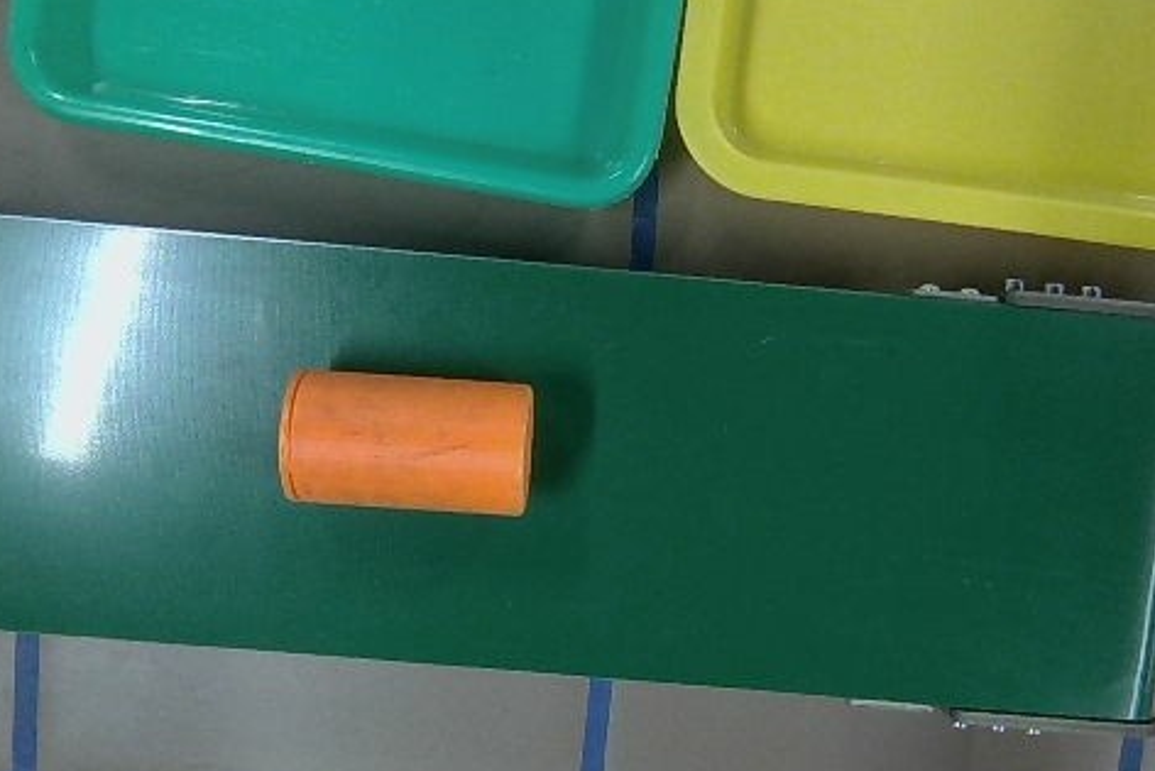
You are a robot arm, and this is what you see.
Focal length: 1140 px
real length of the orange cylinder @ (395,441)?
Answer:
About 0.083m.
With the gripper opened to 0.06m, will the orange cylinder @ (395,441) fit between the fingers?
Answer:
yep
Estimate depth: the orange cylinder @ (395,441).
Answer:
It's 0.379m away.
